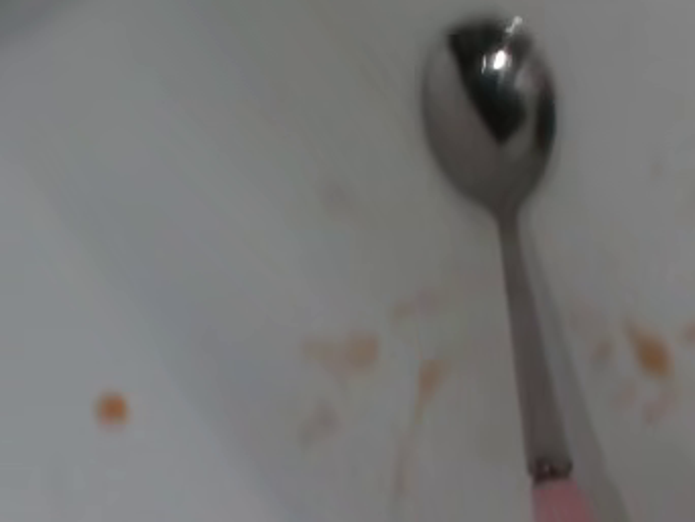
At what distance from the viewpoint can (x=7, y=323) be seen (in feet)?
0.779

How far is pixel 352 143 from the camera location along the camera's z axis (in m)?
0.245

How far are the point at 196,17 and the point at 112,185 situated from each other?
0.129 feet

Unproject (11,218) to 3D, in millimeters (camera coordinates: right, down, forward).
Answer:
(-67, -8, 242)

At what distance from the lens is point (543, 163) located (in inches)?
9.60

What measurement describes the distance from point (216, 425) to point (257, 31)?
0.080 m

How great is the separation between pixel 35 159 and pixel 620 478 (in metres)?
0.128

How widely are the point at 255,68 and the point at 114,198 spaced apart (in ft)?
0.127

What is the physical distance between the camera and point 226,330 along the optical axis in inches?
9.35

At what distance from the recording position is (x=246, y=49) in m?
0.249

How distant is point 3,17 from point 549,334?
0.419 feet

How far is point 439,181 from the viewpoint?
244 mm

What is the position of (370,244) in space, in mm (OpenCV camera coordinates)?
(5, -3, 241)

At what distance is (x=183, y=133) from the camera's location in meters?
0.245

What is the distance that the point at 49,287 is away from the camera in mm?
239

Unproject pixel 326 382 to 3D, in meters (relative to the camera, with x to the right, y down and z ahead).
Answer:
(-0.004, 0.023, 0.236)

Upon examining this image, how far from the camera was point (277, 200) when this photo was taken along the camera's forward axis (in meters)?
0.243

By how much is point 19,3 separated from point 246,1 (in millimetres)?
47
